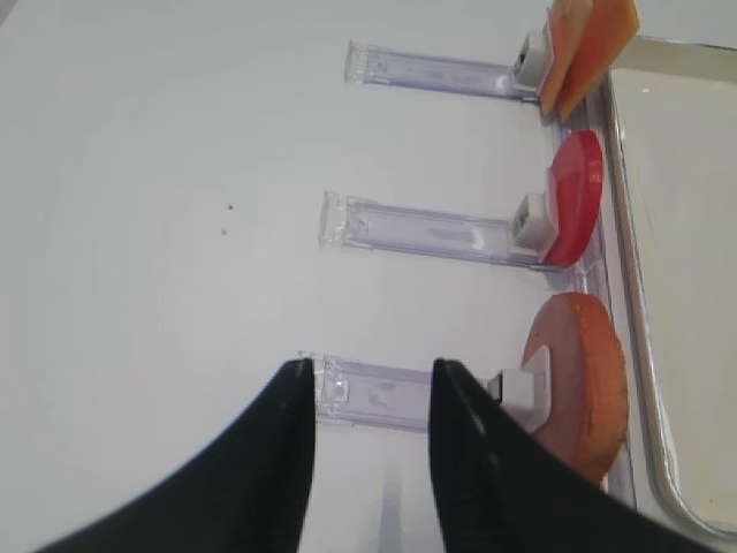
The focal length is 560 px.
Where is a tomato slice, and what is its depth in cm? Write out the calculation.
Location: (577, 169)
Opposite edges: (571, 263), (579, 131)
Size in pixels = √((579 − 571)² + (263 − 131)²) = 132 px
Physical size ≈ 7.6 cm
Depth = focal length × physical size / size in pixels = 560 × 7.6 / 132 = 32.2 cm
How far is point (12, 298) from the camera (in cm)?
33.7
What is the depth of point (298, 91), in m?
0.44
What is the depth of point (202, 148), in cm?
40.2
